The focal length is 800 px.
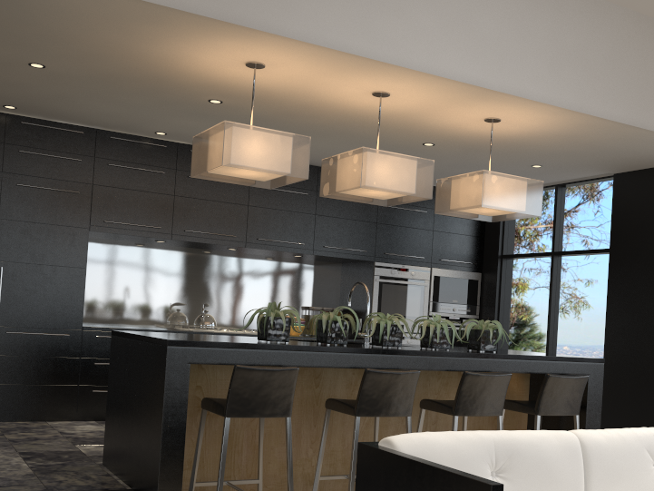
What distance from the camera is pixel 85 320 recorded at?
755 centimetres

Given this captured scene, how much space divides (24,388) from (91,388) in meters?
0.53

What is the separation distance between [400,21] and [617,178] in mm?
3481

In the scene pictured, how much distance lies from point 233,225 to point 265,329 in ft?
10.2

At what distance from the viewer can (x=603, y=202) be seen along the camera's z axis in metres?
7.62

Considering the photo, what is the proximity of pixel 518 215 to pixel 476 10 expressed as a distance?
5.05 ft

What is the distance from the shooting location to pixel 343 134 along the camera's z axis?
664cm

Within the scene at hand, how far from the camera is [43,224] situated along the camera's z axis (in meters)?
6.77

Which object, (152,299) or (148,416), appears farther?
(152,299)

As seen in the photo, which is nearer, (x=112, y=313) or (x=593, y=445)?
(x=593, y=445)

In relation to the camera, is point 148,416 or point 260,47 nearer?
point 148,416

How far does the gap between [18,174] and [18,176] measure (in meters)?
0.02

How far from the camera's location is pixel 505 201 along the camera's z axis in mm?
5508

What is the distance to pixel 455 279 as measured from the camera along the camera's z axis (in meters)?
8.76

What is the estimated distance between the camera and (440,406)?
4.95 metres

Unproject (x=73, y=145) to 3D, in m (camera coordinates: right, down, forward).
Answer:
(-2.14, -0.83, 6.92)

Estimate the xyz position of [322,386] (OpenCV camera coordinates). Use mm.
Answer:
(-29, 901, 5081)

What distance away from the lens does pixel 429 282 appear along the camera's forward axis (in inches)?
338

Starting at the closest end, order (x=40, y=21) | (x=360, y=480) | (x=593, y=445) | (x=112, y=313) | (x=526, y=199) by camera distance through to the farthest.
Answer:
(x=360, y=480) < (x=593, y=445) < (x=40, y=21) < (x=526, y=199) < (x=112, y=313)

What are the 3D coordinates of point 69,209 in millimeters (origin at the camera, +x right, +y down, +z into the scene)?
(-2171, -299, 6874)

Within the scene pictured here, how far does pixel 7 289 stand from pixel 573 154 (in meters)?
4.82

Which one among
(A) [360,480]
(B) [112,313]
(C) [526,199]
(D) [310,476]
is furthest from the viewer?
(B) [112,313]

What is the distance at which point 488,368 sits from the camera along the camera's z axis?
4993 millimetres
